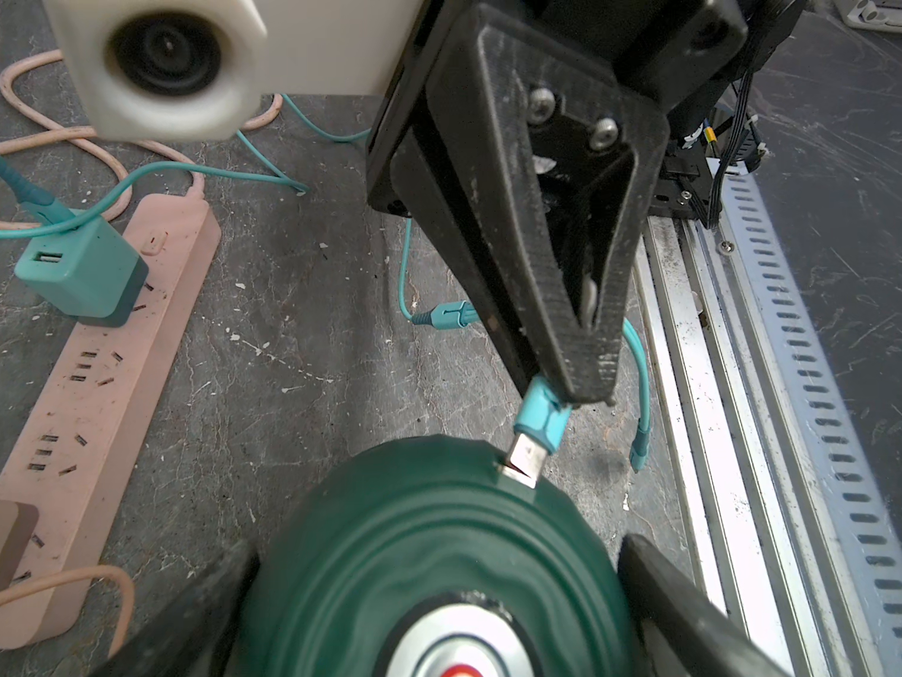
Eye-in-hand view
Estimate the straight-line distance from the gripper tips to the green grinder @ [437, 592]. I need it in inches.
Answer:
About 1.2 inches.
